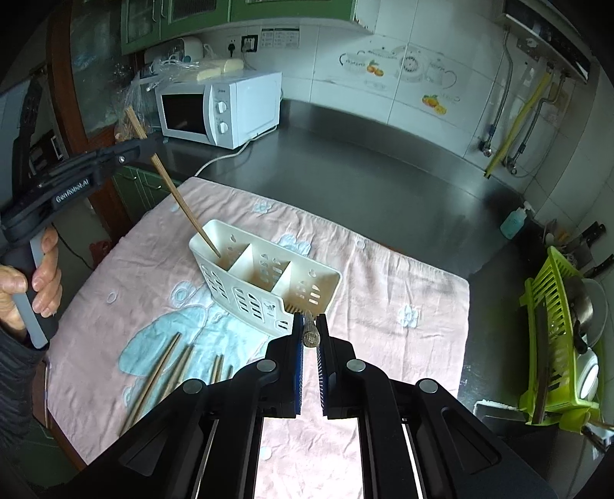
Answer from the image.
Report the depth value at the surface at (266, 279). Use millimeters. 342
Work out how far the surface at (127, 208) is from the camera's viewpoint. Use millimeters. 1057
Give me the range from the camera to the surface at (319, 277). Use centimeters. 29.6
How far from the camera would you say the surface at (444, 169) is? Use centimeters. 76.7
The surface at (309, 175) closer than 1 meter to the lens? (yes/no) Yes.
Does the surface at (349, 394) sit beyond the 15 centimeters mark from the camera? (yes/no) No.
